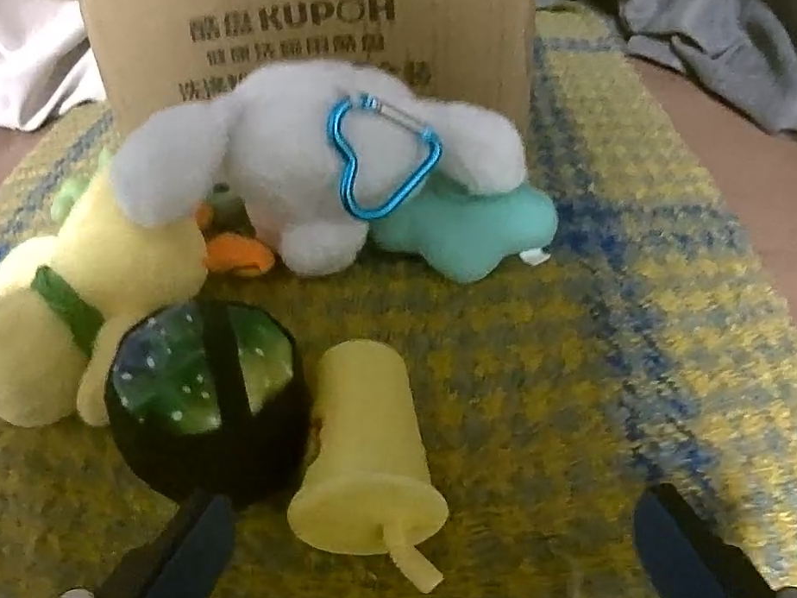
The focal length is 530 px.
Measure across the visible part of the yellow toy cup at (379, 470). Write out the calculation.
True size ≈ 6.0 cm
Endpoints: (362, 555), (402, 358)
Size in pixels = √((402 − 362)² + (555 − 358)²) = 201 px
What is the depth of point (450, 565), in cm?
14.4
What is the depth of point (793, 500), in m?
0.146
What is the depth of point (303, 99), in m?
0.159
